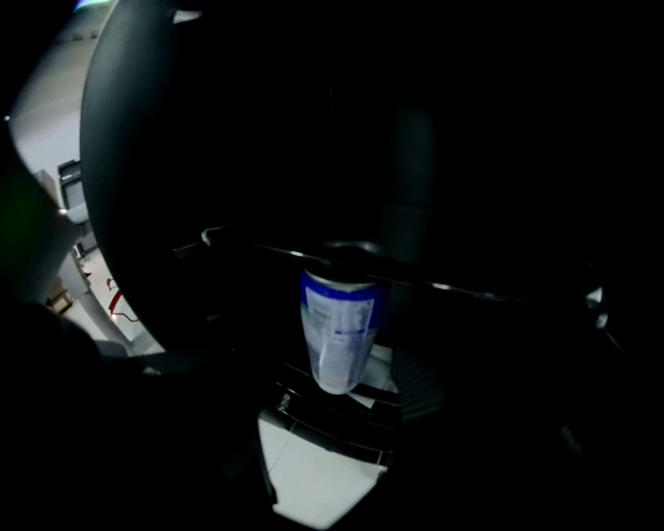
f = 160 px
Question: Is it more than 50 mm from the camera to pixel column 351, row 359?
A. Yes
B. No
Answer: A.

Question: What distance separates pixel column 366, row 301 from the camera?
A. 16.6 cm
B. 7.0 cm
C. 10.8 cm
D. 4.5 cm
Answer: B.

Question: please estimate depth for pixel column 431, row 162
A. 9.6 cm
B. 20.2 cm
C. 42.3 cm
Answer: B.

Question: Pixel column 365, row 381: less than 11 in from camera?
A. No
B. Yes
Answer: A.

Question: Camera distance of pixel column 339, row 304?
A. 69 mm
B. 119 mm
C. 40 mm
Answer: A.

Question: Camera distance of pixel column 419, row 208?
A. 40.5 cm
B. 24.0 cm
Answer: B.

